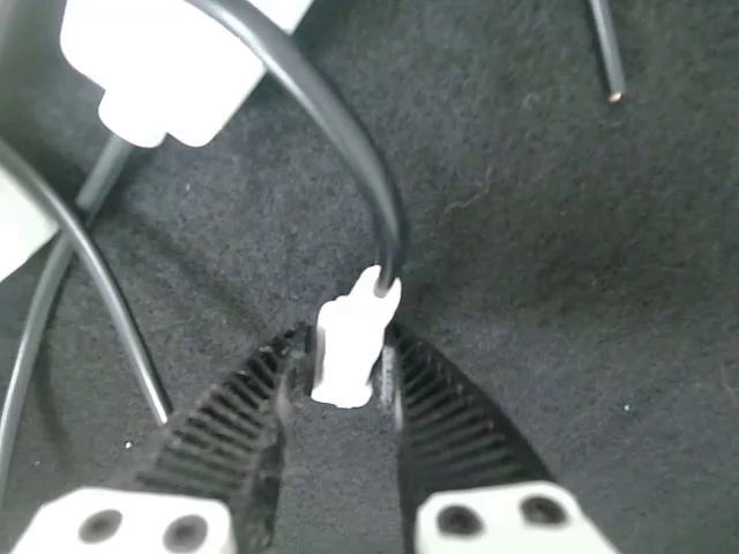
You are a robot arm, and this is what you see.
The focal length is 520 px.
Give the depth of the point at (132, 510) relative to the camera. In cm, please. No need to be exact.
Roughly 8 centimetres
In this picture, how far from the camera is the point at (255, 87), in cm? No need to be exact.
Roughly 10 centimetres
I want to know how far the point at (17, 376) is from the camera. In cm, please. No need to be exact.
Roughly 14 centimetres
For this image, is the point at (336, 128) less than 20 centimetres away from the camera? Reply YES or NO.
YES
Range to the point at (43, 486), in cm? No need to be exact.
Roughly 17 centimetres
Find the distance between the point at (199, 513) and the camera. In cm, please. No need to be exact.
Roughly 8 centimetres
